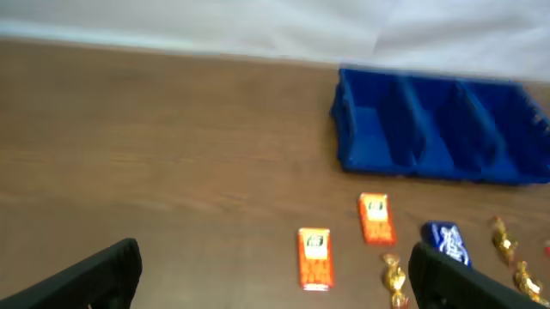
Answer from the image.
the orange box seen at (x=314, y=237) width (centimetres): 4
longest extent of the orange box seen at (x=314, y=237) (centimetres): 7
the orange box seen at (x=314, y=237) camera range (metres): 0.33
